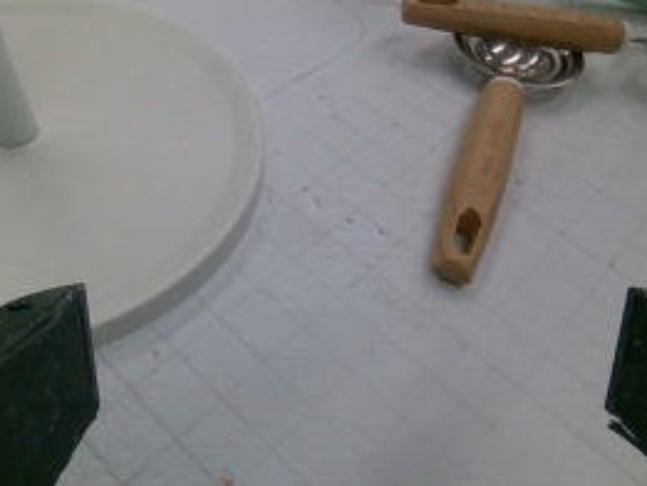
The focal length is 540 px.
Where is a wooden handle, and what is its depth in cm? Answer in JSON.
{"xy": [544, 26], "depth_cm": 28.1}
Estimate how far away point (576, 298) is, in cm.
21.6
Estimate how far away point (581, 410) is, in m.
0.19
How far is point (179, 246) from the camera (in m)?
0.20
